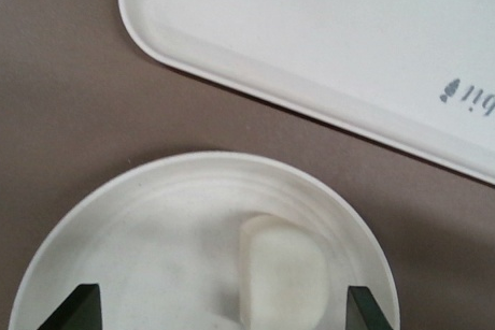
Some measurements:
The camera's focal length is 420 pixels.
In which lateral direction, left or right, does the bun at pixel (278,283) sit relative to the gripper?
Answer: Pretty sure it's right.
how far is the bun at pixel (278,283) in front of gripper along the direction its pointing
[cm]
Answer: I'd say 5.3 centimeters.
